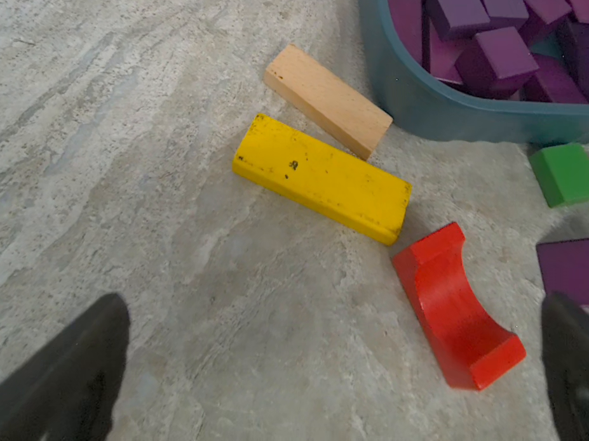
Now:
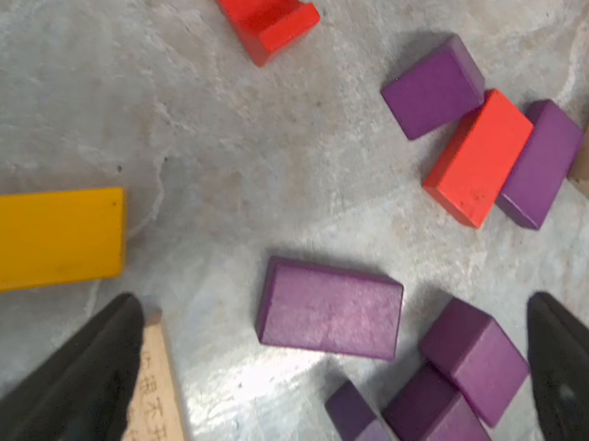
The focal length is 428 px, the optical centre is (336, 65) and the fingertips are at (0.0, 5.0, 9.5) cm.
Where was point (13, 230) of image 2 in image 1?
out of view
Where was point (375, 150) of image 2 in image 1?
out of view
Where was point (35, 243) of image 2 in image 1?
out of view
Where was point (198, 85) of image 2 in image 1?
[392, 400]
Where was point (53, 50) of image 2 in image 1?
[273, 340]
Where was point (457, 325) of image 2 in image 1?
out of view
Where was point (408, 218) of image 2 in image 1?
out of view
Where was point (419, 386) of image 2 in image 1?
out of view
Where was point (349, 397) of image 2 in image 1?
out of view
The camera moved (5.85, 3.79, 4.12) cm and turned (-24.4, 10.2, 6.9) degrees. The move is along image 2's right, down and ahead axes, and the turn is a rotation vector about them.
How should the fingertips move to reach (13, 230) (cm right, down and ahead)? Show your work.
In image 1: out of view, so can't triangulate
Estimated depth ≈ 14.6 cm
Right of the camera ≈ -11.0 cm
Down from the camera ≈ 5.3 cm
Offset = (right, down, depth) - fingertips = (-11.0, 5.3, 14.6) - (0.0, 5.0, 9.5) = (-11.0, 0.3, 5.1) cm
Between the fingers? no
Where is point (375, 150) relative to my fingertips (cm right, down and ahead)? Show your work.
In image 1: out of view, so can't triangulate
Estimated depth ≈ 20.8 cm
Right of the camera ≈ 1.9 cm
Down from the camera ≈ 3.9 cm
Offset = (right, down, depth) - fingertips = (1.9, 3.9, 20.8) - (0.0, 5.0, 9.5) = (1.9, -1.1, 11.3) cm
Between the fingers? no
